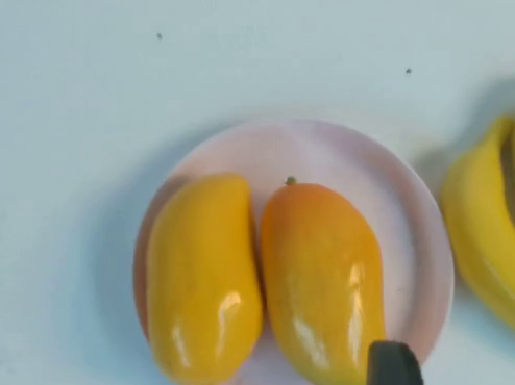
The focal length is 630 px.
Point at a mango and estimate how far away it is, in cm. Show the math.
Position in the image: (319, 247)
Opposite edges: (265, 290), (382, 282)
Apparent size = √((382 − 265)² + (290 − 282)²) = 117 px
Physical size ≈ 6.3 cm
Depth = focal length × physical size / apparent size = 630 × 6.3 / 117 = 33.9 cm
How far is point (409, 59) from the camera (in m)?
0.397
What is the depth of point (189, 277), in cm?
32.5
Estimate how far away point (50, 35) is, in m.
0.399
